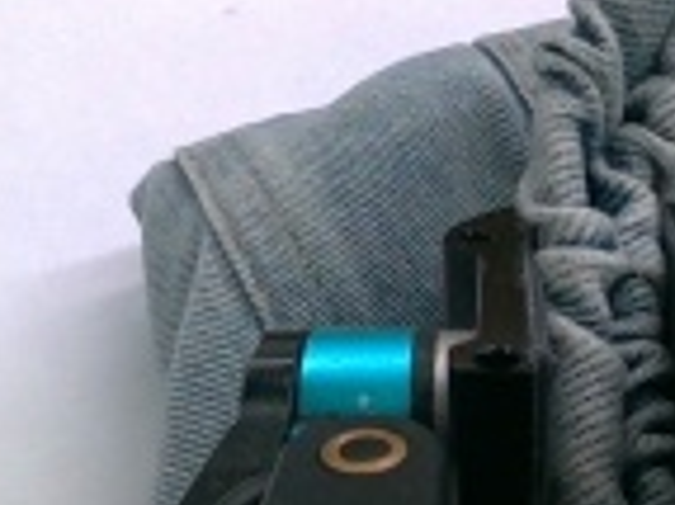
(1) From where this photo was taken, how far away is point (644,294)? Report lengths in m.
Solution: 0.100 m
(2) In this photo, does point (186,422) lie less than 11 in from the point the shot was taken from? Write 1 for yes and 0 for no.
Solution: 1
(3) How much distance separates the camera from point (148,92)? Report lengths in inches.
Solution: 10.4 in
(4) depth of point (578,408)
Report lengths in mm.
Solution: 94 mm
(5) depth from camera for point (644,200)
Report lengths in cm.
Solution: 11.1 cm
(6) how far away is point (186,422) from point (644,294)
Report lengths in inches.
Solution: 2.8 in
